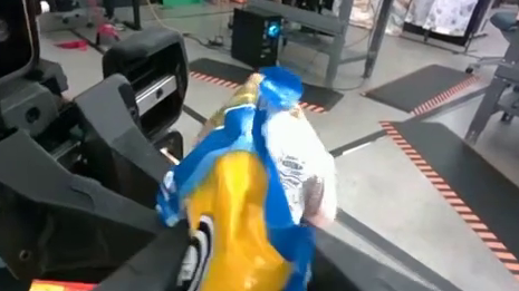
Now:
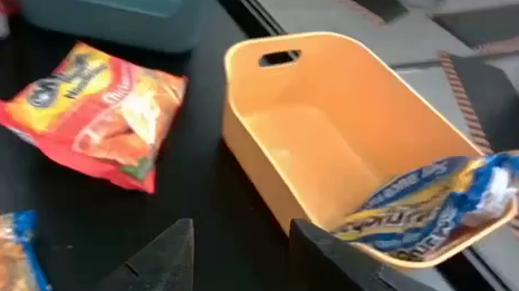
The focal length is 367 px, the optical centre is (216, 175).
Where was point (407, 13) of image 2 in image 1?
[343, 97]
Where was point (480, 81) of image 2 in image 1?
[426, 139]
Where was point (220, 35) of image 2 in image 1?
hidden
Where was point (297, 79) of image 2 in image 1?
hidden
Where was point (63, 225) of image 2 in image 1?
out of view
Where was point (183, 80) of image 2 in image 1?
hidden
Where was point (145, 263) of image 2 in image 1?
on the gripper
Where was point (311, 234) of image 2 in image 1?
on the gripper
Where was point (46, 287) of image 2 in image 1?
out of view
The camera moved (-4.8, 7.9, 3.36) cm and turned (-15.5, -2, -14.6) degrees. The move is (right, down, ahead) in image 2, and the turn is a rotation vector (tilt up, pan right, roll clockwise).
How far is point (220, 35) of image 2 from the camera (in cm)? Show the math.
Match in image 1: hidden, so can't triangulate
Depth by eye: about 43.1 cm
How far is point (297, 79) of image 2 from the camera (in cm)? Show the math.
Match in image 1: hidden, so can't triangulate
Depth by eye: about 34.4 cm
